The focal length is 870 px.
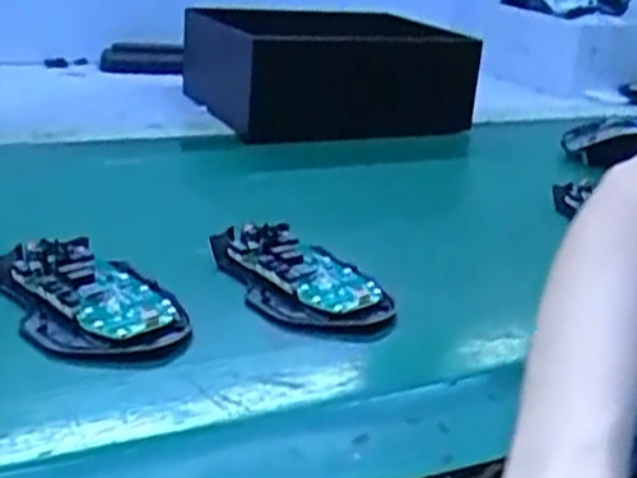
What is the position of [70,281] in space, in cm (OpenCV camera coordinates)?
(-12.2, 2.1, 42.9)

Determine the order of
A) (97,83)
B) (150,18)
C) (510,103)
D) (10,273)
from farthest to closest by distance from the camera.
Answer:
1. (510,103)
2. (97,83)
3. (150,18)
4. (10,273)

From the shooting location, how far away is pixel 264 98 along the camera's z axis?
714 millimetres

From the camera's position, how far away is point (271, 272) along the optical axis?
0.46 metres

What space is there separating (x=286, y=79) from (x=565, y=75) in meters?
0.45

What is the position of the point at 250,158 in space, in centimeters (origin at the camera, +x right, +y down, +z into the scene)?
(-5.3, -6.3, 67.8)

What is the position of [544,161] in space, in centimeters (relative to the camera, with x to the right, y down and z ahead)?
(22.1, -7.6, 84.5)

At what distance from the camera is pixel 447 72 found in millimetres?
770

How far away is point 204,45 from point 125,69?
6.63 inches

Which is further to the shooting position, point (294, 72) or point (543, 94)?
point (543, 94)

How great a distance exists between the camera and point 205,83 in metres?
0.76

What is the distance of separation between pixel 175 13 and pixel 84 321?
0.48m

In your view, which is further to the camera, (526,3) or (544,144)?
(526,3)

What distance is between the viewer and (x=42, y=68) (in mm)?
895

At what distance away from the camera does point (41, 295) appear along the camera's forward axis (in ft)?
1.39

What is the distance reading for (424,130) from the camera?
78.9 cm

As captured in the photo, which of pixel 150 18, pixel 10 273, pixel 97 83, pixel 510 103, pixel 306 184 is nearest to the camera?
pixel 10 273

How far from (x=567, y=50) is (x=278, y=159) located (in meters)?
0.51

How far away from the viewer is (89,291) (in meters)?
0.43

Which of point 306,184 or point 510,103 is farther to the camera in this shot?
point 510,103

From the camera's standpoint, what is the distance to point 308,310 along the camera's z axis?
0.44 meters

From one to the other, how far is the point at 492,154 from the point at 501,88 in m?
0.22

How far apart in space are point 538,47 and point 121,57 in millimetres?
487
